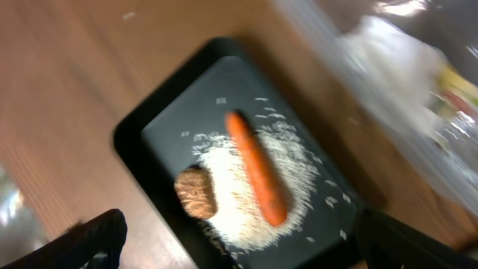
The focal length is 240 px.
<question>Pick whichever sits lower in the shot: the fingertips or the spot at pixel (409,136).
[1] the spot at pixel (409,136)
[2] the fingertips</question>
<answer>2</answer>
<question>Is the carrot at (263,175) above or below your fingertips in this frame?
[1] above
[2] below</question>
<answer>1</answer>
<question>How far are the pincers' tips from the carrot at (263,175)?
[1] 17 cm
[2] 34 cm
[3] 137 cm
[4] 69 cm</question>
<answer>1</answer>
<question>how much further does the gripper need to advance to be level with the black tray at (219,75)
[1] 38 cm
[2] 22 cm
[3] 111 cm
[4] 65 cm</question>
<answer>2</answer>
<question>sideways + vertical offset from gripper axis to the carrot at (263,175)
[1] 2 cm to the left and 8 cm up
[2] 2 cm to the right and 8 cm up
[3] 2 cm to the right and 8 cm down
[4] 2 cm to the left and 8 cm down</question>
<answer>3</answer>
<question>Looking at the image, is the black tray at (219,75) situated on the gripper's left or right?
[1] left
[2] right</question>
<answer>1</answer>
